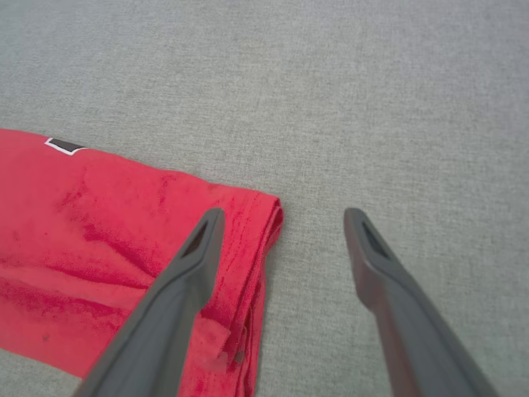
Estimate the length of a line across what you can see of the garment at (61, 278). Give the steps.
True span: about 13.2 cm
Edges: (40, 361), (94, 150)
Span in the image = sqrt((94 - 40)^2 + (361 - 150)^2) = 218 px
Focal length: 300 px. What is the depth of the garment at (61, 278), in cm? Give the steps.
Distance = focal length * true span / span in the image = 300 * 13.2 / 218 = 18.2 cm
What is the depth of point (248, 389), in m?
0.156
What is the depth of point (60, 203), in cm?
19.6
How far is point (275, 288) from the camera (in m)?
0.171
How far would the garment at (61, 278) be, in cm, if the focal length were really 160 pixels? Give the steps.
Distance = focal length * true span / span in the image = 160 * 13.2 / 218 = 9.7 cm
